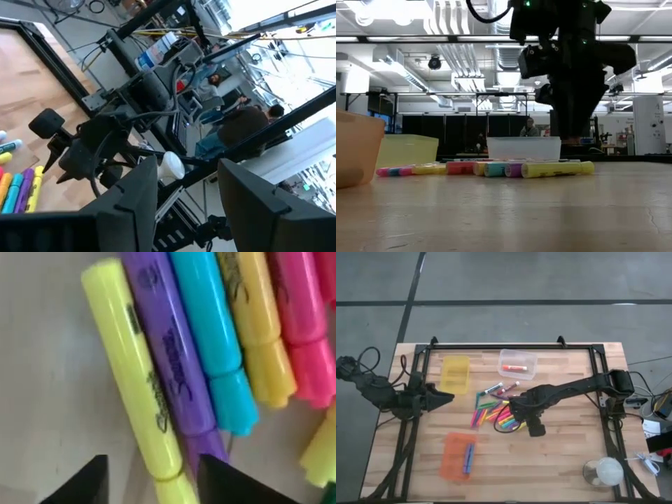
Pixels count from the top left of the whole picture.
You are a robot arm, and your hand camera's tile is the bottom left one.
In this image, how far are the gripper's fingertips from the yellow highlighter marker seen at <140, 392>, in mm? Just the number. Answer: 41
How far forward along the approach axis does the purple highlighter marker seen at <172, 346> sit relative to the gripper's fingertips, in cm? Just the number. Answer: 4.1
